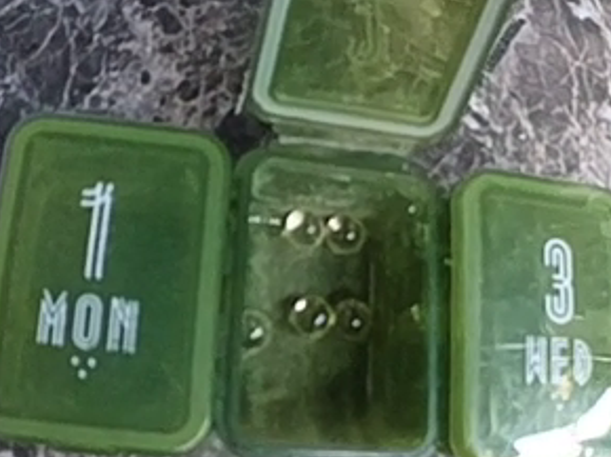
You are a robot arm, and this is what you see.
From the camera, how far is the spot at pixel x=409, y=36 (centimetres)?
Approximately 8.5 centimetres
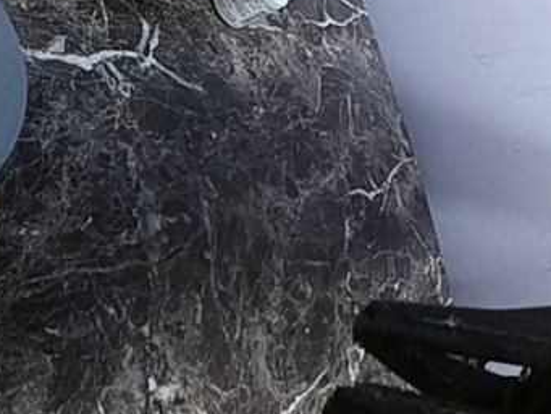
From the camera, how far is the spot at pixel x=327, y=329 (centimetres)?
Approximately 37.1 centimetres
